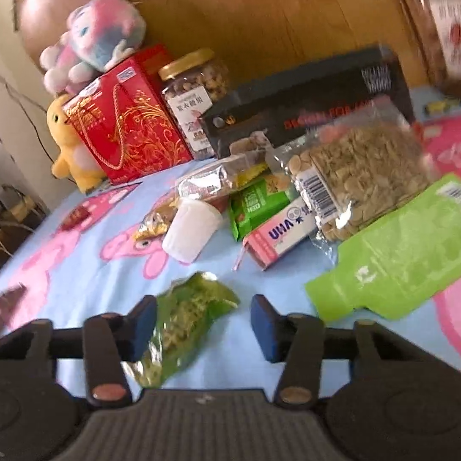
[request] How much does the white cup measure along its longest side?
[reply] About 2.1 inches
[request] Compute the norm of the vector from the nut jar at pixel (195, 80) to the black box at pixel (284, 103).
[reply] About 7.8 inches
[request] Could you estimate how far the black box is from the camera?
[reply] About 10.0 inches
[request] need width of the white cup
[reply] About 1.3 inches
